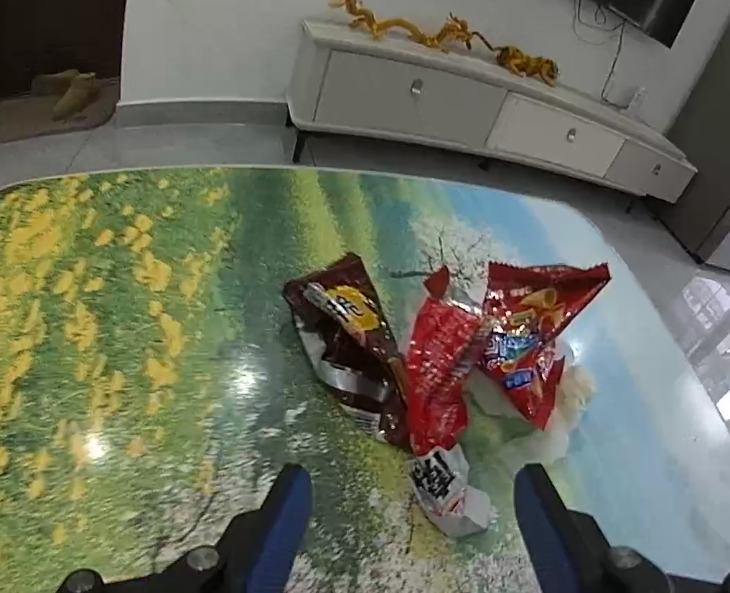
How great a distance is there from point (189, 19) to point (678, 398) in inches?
60.60

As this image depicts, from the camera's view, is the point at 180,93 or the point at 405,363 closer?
the point at 405,363

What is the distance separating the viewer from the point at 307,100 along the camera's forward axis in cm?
117.6

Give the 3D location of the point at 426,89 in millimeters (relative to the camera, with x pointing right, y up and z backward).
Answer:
(168, 626, -1216)

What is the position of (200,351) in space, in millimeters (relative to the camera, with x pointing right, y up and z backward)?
(-82, -25, -207)

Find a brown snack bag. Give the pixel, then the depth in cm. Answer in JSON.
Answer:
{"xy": [342, 340], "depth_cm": 20.2}

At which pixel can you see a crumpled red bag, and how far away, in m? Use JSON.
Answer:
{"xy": [443, 369], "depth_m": 0.176}

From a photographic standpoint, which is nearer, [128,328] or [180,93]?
[128,328]

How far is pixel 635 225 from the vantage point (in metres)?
1.730

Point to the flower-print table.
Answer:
[26,376]

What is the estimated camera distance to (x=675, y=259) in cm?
163.1

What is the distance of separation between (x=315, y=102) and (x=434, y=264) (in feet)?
3.457

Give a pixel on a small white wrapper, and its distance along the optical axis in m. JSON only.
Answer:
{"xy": [446, 491], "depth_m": 0.161}

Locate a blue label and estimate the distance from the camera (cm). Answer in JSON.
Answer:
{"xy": [529, 340], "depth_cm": 18.4}

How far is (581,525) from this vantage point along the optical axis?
72 mm

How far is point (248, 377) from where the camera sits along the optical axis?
0.666ft

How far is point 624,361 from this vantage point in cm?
27.5

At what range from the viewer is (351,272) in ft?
0.738

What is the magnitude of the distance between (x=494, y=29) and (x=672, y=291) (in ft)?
3.942

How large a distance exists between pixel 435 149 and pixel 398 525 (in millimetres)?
1592

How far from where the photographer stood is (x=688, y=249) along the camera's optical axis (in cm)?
173.4

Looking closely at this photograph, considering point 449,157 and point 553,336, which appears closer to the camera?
point 553,336
